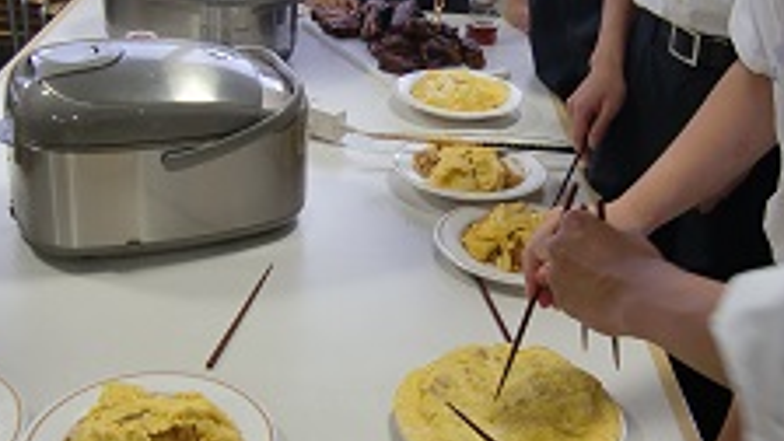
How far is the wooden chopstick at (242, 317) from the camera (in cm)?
123.7
